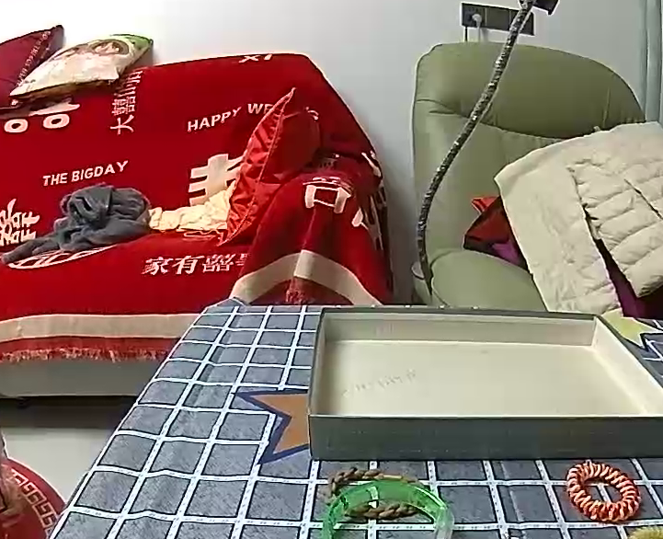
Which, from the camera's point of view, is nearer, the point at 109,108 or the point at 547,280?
the point at 547,280

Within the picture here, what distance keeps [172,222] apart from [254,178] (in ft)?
1.211

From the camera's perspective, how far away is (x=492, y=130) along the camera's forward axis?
1.450 m

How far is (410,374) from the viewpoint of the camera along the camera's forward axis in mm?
483

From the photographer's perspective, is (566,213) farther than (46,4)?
No

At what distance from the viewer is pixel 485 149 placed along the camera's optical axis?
1.423 m

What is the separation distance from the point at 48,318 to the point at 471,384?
106.7 centimetres

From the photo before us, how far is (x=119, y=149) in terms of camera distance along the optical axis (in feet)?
5.633

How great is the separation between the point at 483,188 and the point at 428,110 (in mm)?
250

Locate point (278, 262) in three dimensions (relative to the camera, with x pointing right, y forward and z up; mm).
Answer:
(-104, 1117, 15)

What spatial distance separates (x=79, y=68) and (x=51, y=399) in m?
1.072

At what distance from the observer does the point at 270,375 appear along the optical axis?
491 millimetres

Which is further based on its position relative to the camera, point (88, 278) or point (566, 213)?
point (88, 278)

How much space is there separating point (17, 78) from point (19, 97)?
0.283 feet

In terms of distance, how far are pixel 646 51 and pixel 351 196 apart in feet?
4.719

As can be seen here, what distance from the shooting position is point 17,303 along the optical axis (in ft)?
4.007

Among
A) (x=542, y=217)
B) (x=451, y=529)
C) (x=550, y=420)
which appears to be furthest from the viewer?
(x=542, y=217)

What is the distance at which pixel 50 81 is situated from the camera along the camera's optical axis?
1.659 metres

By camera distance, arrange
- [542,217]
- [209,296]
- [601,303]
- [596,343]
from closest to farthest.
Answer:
[596,343]
[601,303]
[542,217]
[209,296]

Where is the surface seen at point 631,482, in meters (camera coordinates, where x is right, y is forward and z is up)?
(0.199, 0.315, -0.127)

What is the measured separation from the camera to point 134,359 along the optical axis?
3.943ft

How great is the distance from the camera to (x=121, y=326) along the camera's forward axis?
1186mm

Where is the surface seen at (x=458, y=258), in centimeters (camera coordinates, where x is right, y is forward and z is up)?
(23.7, 105.8, 2.7)
